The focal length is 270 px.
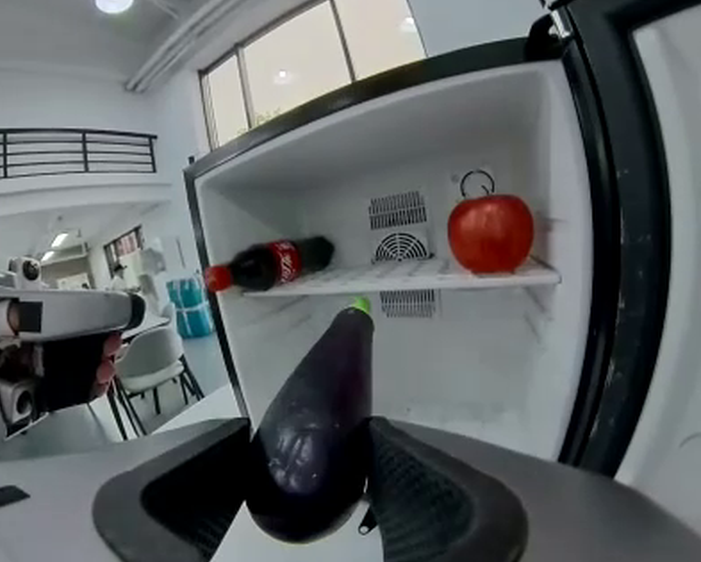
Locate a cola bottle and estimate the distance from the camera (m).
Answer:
[266,263], 0.318 m

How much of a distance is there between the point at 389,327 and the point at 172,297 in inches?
151.52

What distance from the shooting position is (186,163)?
3.70m

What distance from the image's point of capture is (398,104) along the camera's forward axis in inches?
7.49

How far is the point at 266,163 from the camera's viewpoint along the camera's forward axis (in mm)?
275

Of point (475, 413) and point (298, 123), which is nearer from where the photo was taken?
point (298, 123)

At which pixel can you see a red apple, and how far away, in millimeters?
(491, 231), 220 millimeters

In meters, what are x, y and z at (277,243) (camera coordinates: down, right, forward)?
(-0.050, -0.096, 0.346)

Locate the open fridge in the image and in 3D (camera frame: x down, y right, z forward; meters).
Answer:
[452,364], at (0.136, 0.169, 0.427)

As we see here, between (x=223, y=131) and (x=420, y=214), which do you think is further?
(x=223, y=131)

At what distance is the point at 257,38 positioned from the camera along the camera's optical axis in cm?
310.9

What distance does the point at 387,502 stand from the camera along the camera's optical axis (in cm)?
7.5

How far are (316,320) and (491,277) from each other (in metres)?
0.34

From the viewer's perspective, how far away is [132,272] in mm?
4102

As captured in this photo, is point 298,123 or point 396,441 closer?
point 396,441

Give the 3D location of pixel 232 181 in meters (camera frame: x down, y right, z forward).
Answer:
(-0.127, -0.144, 0.305)

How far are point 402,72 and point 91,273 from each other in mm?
7537

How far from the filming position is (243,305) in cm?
34.7

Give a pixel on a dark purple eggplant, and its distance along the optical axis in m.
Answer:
(318, 396), 0.096 m

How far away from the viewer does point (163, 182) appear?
388.2 cm

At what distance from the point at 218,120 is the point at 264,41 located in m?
1.44
